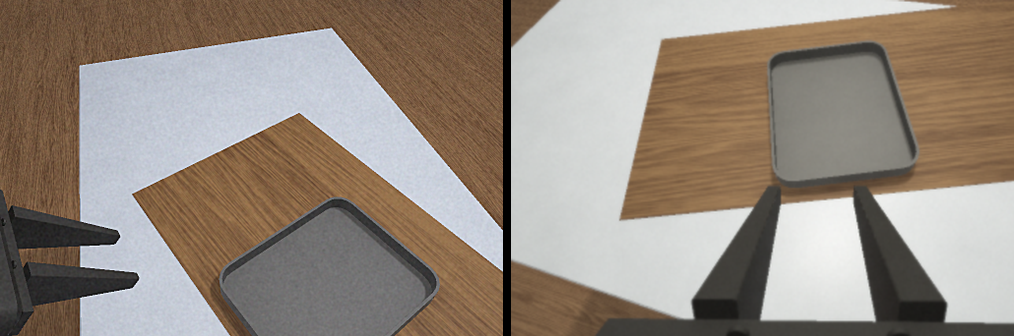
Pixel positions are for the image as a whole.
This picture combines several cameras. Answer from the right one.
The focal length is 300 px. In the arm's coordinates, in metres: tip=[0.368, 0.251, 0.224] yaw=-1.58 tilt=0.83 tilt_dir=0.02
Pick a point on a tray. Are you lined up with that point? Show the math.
Tray: at (837, 115)
Spot straight below the gripper: (823, 262)
Offset right in the picture ≈ 0.023 m
Offset up in the picture ≈ 0.197 m
Picture right, in the arm's axes = (cos(yaw), sin(yaw)) = (cos(-1.58), sin(-1.58)) = (-0.009, -1.000)
Picture up, in the arm's axes = (-sin(yaw), cos(yaw)) = (1.000, -0.009)
Move = offset right × picture right + offset up × picture up = 0.023 × (-0.009, -1.000) + 0.197 × (1.000, -0.009) = (0.197, -0.025) m
Goal = tip + move = (0.368, 0.251) + (0.197, -0.025) = (0.565, 0.226) m
Distance to move = √(0.197² + (-0.025)²) = 0.199 m
Lined up (within 0.02 m)? 0.199 ≥ 0.02, so no
